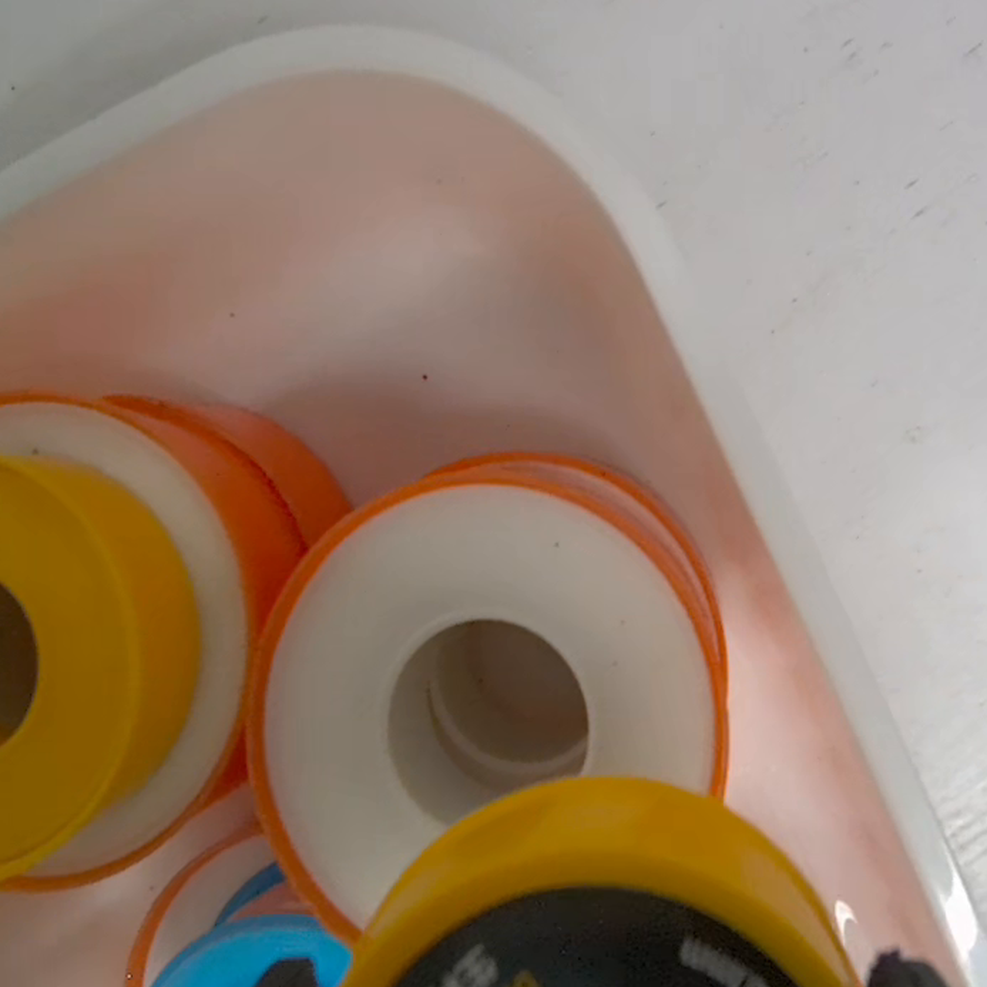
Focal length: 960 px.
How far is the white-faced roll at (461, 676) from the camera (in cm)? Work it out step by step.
Real size ≈ 7.2 cm
Endpoints: (249, 754), (708, 586)
Size in the image = √((708 − 249)² + (754 − 586)²) = 489 px
Depth = focal length × real size / size in the image = 960 × 7.2 / 489 = 14.1 cm
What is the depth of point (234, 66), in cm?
12.8
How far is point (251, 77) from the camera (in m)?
0.13
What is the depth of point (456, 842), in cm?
8.8
